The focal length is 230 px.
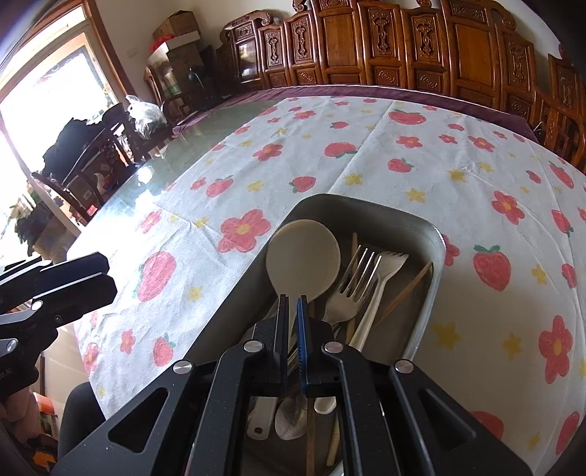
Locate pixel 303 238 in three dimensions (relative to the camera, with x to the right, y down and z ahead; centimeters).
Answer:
(0.8, -0.6, 16.7)

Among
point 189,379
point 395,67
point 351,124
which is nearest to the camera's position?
point 189,379

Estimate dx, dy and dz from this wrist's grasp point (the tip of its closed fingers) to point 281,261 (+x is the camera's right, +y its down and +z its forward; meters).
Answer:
(-0.009, -0.026, 0.037)

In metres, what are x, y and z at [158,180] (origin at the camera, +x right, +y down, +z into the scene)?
(-0.322, -0.161, 0.461)

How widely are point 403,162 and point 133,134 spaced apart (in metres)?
1.507

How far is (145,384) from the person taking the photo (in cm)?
16.8

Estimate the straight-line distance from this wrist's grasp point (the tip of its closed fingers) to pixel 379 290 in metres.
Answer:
0.067

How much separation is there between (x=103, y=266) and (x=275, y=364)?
125 mm

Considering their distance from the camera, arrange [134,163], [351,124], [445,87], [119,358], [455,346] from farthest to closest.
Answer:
1. [134,163]
2. [445,87]
3. [351,124]
4. [119,358]
5. [455,346]

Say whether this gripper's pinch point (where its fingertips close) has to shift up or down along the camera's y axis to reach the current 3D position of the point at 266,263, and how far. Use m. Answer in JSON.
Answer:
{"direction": "up", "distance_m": 0.024}

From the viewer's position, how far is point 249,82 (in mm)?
1291

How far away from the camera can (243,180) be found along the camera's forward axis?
1.094 ft

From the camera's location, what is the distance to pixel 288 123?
43.8cm

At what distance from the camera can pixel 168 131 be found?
1349 mm

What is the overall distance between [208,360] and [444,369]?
6.99 inches

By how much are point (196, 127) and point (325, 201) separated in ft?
2.339

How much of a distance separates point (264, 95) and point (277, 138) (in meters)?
0.995

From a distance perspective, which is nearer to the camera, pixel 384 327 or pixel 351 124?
pixel 384 327

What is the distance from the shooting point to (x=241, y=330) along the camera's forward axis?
169mm

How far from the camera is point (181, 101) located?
4.089 ft

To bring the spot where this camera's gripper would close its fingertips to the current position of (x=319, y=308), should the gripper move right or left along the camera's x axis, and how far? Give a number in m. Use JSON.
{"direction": "right", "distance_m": 0.021}

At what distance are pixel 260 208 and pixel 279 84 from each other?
1357 mm

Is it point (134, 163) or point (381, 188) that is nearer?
point (381, 188)

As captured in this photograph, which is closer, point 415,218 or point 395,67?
point 415,218

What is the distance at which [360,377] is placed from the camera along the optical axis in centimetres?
6.2

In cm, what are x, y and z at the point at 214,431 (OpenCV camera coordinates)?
(-2.0, 4.7, 4.1)

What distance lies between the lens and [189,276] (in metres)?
0.243
